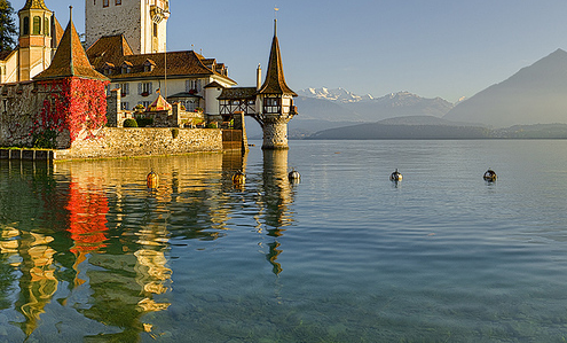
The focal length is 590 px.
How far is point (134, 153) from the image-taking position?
53718mm

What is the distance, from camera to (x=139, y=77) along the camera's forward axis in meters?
77.9

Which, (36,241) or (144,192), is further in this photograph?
(144,192)

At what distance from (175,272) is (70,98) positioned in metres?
38.5

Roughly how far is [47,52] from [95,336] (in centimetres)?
6591

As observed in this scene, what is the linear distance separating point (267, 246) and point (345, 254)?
1.91 meters

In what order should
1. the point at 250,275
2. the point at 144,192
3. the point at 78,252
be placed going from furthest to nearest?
1. the point at 144,192
2. the point at 78,252
3. the point at 250,275

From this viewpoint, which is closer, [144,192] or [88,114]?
[144,192]

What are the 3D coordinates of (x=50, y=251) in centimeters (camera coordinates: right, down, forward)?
(-466, 163, 1284)

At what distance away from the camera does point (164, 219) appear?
17.5 metres

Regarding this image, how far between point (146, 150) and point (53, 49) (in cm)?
2203

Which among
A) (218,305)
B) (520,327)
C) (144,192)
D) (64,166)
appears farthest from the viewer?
(64,166)

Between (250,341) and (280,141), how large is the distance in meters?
72.6

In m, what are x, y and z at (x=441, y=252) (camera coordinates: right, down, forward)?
(3.39, 1.75, 12.31)

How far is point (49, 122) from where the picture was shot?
1868 inches

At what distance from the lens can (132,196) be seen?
2383 centimetres

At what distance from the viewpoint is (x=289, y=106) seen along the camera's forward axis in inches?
3072

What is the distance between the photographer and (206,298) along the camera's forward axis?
9015mm

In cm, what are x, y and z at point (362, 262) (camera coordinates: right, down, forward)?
(156, 178, 1146)

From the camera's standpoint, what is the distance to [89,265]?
1144 centimetres

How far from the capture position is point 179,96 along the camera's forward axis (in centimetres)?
7564

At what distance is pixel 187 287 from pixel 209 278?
26.1 inches

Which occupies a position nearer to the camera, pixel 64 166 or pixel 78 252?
pixel 78 252
